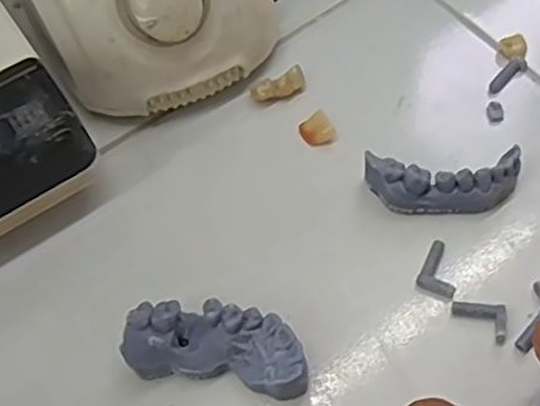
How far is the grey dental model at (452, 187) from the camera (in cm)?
28.8
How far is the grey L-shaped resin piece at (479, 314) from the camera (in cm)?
26.5
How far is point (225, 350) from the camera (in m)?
0.24
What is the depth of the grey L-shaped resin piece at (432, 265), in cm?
27.7
